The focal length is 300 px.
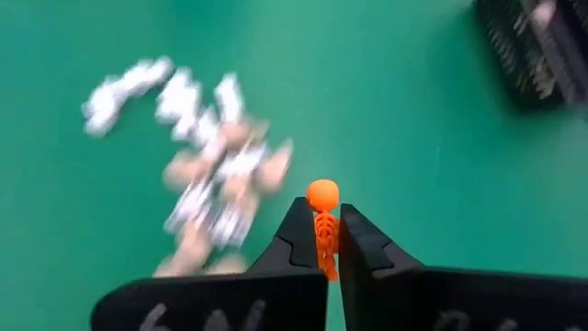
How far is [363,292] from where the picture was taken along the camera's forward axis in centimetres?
6.9

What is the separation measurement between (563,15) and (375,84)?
20.4 centimetres

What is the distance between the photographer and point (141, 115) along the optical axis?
0.217m

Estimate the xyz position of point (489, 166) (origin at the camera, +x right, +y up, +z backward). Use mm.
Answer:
(152, -1, -233)

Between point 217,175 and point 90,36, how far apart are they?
0.154 m

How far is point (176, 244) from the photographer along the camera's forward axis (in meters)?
0.190

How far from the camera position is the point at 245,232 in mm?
198

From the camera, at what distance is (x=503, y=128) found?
0.811ft

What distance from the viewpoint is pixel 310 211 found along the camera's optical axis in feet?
0.315

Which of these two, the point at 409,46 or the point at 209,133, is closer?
the point at 209,133

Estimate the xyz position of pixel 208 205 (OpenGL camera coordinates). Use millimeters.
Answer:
(-60, -26, -200)

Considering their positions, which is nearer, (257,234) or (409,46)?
(257,234)

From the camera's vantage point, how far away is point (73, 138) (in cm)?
20.6

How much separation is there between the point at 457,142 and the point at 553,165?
7.8cm

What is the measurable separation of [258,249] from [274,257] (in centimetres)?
13.6

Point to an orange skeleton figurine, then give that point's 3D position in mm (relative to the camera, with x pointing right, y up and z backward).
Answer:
(322, 223), at (8, -19, -97)

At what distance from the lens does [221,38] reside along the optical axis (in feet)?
0.804
